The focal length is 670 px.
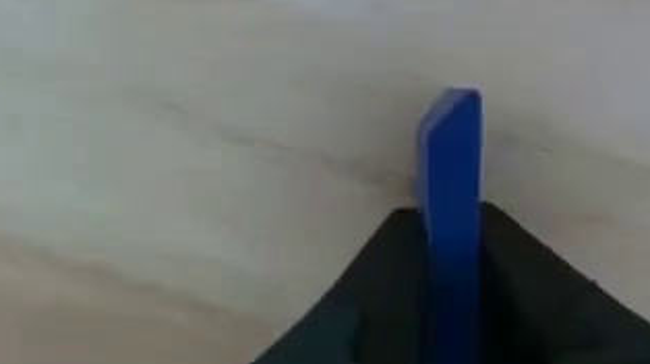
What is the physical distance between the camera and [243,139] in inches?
4.64

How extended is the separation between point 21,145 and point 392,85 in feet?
0.21

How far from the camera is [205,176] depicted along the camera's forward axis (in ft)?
0.39

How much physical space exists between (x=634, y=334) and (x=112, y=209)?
88 millimetres

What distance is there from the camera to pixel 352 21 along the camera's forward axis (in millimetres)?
115

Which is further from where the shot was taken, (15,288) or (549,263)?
(15,288)

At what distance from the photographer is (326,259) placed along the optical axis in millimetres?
120

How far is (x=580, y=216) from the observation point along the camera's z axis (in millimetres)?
118

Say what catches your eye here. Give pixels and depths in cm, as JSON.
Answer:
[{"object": "small blue-purple eraser", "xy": [452, 164], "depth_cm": 9.6}]

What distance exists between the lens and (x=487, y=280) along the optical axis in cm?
8.5

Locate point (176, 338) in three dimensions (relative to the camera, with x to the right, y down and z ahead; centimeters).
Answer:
(-2.6, 2.7, 12.3)

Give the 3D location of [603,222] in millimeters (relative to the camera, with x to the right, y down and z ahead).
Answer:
(50, 7, 118)

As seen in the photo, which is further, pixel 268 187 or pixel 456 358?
pixel 268 187

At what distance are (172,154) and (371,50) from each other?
0.128ft

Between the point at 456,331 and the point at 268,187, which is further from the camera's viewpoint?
the point at 268,187

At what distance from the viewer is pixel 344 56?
11.6 cm

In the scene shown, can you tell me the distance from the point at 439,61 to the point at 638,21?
1.42 inches

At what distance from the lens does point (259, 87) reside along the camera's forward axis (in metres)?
0.12
